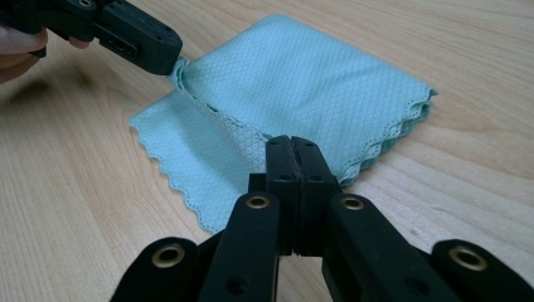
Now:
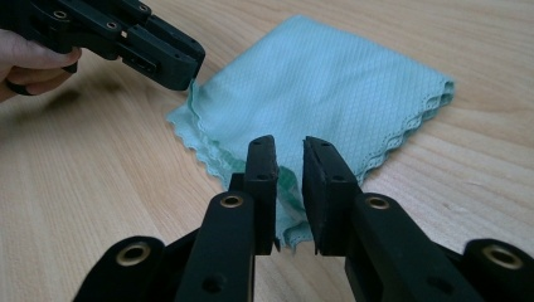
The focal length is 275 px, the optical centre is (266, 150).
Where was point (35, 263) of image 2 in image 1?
out of view
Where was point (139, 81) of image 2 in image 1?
[100, 80]
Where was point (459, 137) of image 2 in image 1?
[429, 158]
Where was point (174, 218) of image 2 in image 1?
[129, 239]
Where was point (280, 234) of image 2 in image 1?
hidden
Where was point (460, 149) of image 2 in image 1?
[430, 170]
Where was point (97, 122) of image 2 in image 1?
[51, 126]
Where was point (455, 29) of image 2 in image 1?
[431, 39]
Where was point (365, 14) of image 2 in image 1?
[342, 17]
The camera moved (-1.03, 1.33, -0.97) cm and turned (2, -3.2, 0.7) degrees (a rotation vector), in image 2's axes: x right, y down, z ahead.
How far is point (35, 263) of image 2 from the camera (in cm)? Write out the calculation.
In image 1: out of view, so can't triangulate
Estimated depth ≈ 15.0 cm
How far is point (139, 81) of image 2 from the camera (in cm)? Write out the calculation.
In image 1: (100, 80)
Lens distortion: small
With the camera's turn undone = (100, 80) rotated by (-2, 3.2, -0.7) degrees = (121, 94)
Parallax in x = 121 - 139 = -18 px
Pixels from centre = 121 - 266 = -145 px
Depth = (focal length * move right - pixels from centre * move ahead) / parallax = (275 * (-1.03) - (-145) * (-0.97)) / (-18) = (-283.25 - 140.65) / (-18) = -423.9 / (-18) = 23.5 cm
